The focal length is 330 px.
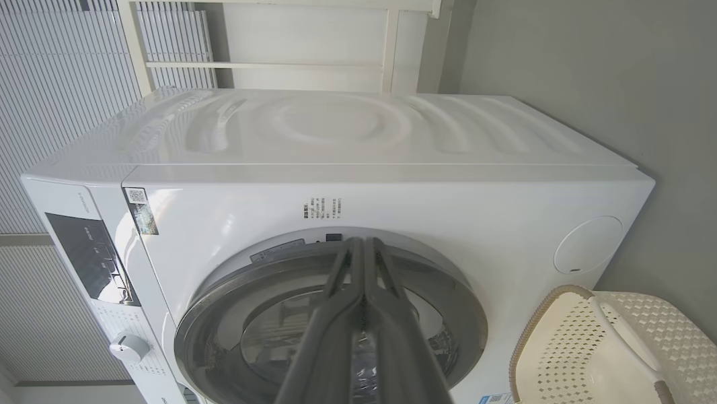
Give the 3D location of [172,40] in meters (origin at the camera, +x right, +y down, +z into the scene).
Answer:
(-0.680, -0.587, 1.204)

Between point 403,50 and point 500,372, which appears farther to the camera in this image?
point 403,50

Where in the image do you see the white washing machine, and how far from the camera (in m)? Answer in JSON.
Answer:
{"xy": [342, 174], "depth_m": 0.424}

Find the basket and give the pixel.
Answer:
(630,368)

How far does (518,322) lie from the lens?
57.1 centimetres

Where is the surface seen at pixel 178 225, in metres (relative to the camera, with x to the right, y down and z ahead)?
(-0.226, 0.030, 0.405)

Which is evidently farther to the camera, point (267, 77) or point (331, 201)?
point (267, 77)

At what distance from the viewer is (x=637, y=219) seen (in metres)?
0.504

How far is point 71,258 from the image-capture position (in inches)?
17.12

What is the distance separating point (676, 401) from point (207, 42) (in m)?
1.485

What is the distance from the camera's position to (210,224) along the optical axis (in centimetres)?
41.1

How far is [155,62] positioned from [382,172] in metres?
1.163

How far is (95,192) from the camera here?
1.237ft

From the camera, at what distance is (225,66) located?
4.080ft

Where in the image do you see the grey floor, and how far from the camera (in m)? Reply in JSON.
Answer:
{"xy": [597, 52], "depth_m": 0.591}

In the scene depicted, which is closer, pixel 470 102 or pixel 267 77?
pixel 470 102

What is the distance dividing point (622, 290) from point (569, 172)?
235 mm

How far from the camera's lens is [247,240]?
431 mm

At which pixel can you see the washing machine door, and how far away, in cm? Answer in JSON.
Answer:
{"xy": [220, 328], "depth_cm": 45.9}

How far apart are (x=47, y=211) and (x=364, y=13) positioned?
1.131 m

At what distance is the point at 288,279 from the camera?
41.7 cm
